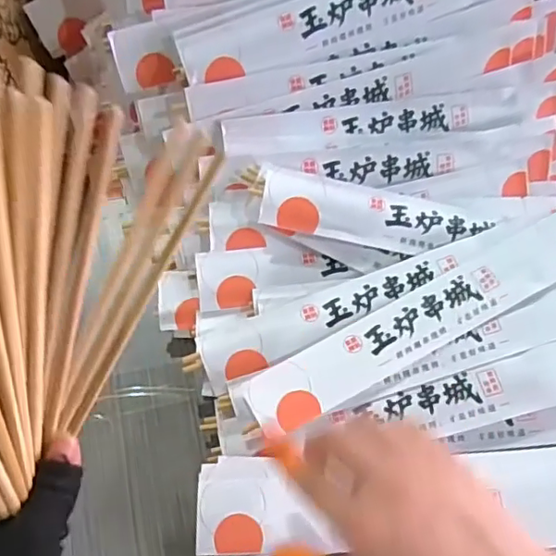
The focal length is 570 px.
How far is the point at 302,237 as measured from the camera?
1.407 feet

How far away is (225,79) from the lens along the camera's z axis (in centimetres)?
44.5

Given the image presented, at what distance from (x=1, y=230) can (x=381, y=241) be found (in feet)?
0.867

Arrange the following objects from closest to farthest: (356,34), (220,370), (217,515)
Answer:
1. (217,515)
2. (220,370)
3. (356,34)

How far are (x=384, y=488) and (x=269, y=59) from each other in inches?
12.80

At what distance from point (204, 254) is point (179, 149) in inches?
3.44

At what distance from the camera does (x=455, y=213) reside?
446 millimetres

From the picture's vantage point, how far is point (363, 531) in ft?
0.863

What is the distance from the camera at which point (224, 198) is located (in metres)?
0.440

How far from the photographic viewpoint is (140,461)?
39.0 centimetres

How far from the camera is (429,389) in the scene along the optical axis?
39.6 centimetres

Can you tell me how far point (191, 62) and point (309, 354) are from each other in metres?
0.233

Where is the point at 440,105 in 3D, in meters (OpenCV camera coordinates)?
(0.129, -0.136, 0.474)

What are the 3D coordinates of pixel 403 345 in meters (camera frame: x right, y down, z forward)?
(0.088, 0.048, 0.399)

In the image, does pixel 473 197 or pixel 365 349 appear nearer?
pixel 365 349

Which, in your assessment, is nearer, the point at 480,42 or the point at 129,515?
the point at 129,515

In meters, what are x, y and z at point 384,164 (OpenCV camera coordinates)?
(0.082, -0.087, 0.455)

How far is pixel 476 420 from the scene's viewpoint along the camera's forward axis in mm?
390

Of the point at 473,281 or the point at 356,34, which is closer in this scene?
the point at 473,281

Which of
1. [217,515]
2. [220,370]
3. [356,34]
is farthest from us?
[356,34]

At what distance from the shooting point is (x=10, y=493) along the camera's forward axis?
0.263 meters

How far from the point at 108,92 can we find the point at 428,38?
0.263m

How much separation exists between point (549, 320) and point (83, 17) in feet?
1.455
